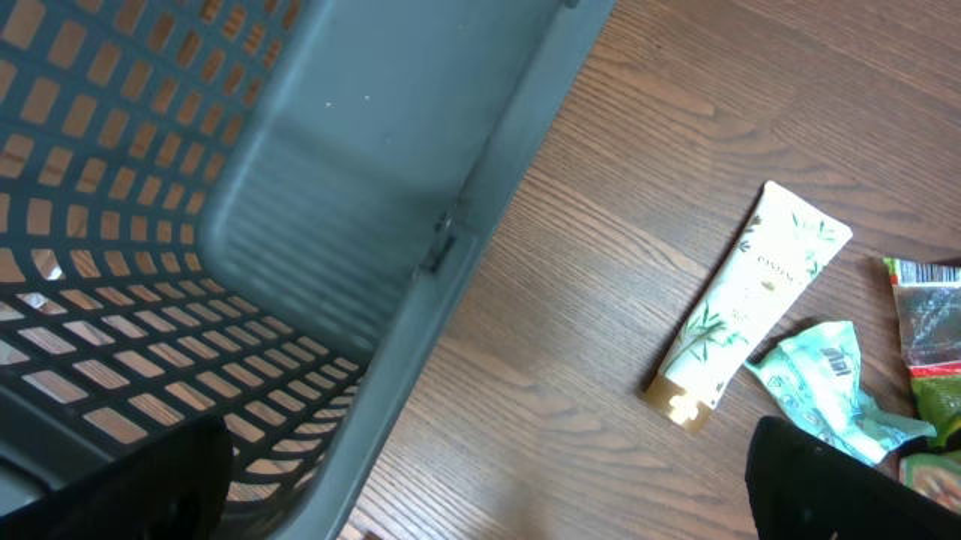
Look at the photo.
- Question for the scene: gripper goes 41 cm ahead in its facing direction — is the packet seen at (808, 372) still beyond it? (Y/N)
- N
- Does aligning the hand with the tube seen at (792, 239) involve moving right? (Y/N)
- Y
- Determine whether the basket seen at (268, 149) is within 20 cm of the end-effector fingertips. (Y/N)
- N
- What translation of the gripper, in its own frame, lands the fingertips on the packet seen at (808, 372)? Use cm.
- The gripper should go 25.3 cm right, 16.4 cm down and 23.3 cm forward.
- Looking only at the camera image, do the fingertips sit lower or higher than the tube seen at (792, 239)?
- The fingertips are lower in the camera image.
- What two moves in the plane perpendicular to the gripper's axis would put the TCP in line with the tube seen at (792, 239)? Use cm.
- Aligning the claw with the tube seen at (792, 239) in the end effector's frame takes 24.9 cm right and 7.6 cm down.
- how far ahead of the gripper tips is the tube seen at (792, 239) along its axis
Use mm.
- 292 mm.
